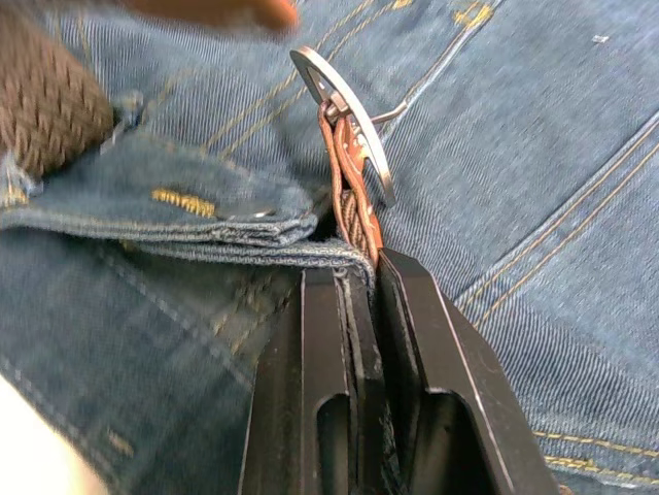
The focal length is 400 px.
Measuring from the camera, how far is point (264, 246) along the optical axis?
0.095m

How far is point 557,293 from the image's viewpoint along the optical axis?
125mm

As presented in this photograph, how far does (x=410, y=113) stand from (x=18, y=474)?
16.2 cm

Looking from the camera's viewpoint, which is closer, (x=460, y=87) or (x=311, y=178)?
(x=311, y=178)

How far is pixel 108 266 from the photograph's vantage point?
0.388ft

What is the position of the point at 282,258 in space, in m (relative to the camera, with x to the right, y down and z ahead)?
(-0.011, 0.003, 0.093)

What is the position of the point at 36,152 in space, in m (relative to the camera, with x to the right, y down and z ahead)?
(-0.087, -0.027, 0.119)

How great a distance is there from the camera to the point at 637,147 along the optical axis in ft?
0.502

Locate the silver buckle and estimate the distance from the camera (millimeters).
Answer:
(357, 109), 102 millimeters

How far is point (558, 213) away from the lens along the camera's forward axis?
0.453 feet

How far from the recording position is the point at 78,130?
0.411ft

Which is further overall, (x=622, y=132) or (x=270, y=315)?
(x=622, y=132)

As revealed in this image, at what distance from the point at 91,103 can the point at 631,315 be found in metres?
0.180

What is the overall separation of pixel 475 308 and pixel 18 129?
14.2 centimetres

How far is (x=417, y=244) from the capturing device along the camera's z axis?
12.6 cm

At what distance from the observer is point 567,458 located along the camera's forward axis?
9.9 centimetres

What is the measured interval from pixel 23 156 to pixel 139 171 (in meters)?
0.032

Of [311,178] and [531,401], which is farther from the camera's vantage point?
[311,178]
